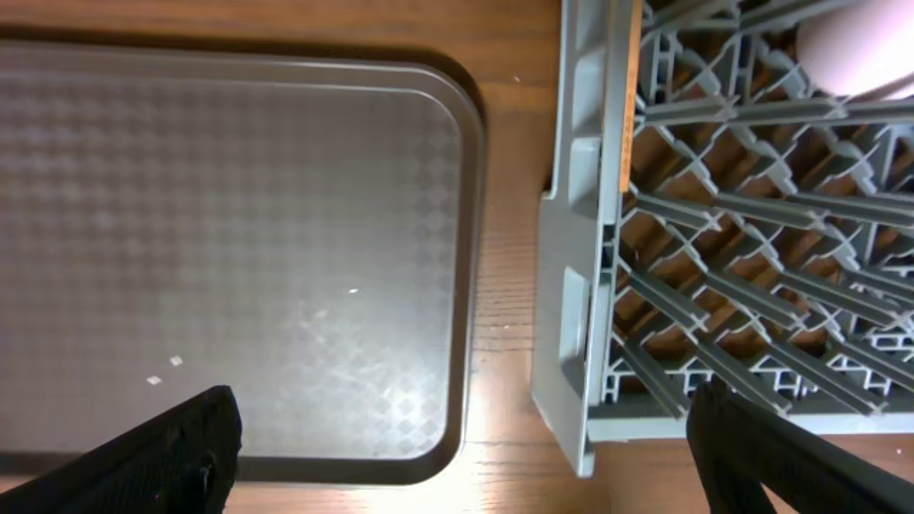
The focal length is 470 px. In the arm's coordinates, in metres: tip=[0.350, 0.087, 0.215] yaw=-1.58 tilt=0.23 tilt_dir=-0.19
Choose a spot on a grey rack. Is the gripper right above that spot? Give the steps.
Grey rack: pixel (586, 257)
Spot straight below the gripper: (440, 239)
Offset right in the picture ≈ 0.072 m
Offset up in the picture ≈ 0.006 m, ignoring height (the point only appears below the landing spot because of the viewpoint)
Picture right, in the arm's axes = (cos(yaw), sin(yaw)) = (cos(-1.58), sin(-1.58)) = (-0.009, -1.000)
Picture up, in the arm's axes = (-sin(yaw), cos(yaw)) = (1.000, -0.009)
Move = offset right × picture right + offset up × picture up = 0.072 × (-0.009, -1.000) + 0.006 × (1.000, -0.009) = (0.005, -0.072) m
Goal = tip + move = (0.350, 0.087) + (0.005, -0.072) = (0.355, 0.015) m
Distance to move = √(0.005² + (-0.072)²) = 0.072 m
Lined up (within 0.02 m)? 0.072 ≥ 0.02, so no
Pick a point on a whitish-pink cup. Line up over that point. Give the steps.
Whitish-pink cup: pixel (857, 34)
Spot straight below the gripper: (440, 239)
Offset right in the picture ≈ 0.207 m
Offset up in the picture ≈ 0.116 m
Picture right, in the arm's axes = (cos(yaw), sin(yaw)) = (cos(-1.58), sin(-1.58)) = (-0.009, -1.000)
Picture up, in the arm's axes = (-sin(yaw), cos(yaw)) = (1.000, -0.009)
Move = offset right × picture right + offset up × picture up = 0.207 × (-0.009, -1.000) + 0.116 × (1.000, -0.009) = (0.114, -0.208) m
Goal = tip + move = (0.350, 0.087) + (0.114, -0.208) = (0.464, -0.121) m
Distance to move = √(0.114² + (-0.208)²) = 0.237 m
Lined up before the move (within 0.02 m)? 0.237 ≥ 0.02, so no
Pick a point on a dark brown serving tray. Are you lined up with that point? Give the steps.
Dark brown serving tray: pixel (229, 227)
Spot straight below the gripper: (440, 239)
Offset right in the picture ≈ -0.143 m
Offset up in the picture ≈ 0.008 m
Picture right, in the arm's axes = (cos(yaw), sin(yaw)) = (cos(-1.58), sin(-1.58)) = (-0.009, -1.000)
Picture up, in the arm's axes = (-sin(yaw), cos(yaw)) = (1.000, -0.009)
Move = offset right × picture right + offset up × picture up = -0.143 × (-0.009, -1.000) + 0.008 × (1.000, -0.009) = (0.009, 0.143) m
Goal = tip + move = (0.350, 0.087) + (0.009, 0.143) = (0.359, 0.230) m
Distance to move = √(0.009² + 0.143²) = 0.143 m
Lined up (within 0.02 m)? 0.143 ≥ 0.02, so no
